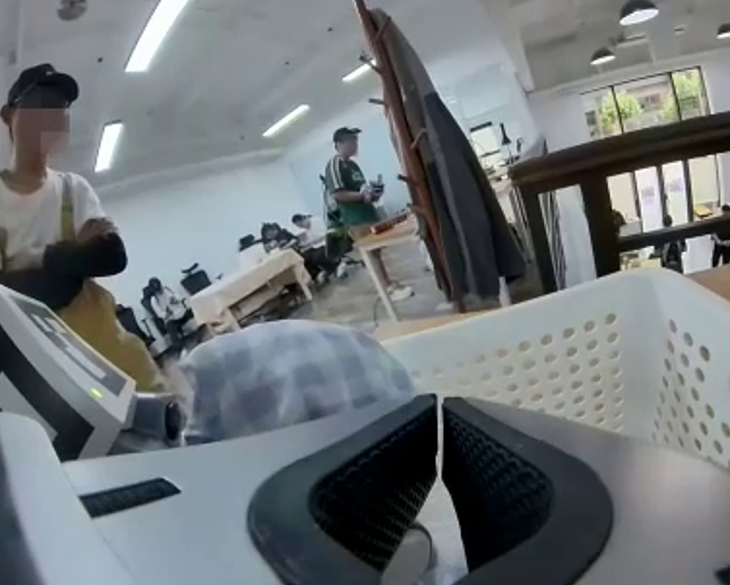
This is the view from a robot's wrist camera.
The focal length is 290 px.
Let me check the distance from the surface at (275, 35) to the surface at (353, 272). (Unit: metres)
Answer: Roughly 3.58 m.
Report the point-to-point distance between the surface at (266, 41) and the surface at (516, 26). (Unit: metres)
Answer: roughly 3.33 m
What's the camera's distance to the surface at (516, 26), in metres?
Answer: Close to 1.81 m.
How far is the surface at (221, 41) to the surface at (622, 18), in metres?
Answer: 4.96 m
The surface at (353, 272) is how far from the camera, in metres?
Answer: It's roughly 4.40 m from the lens.
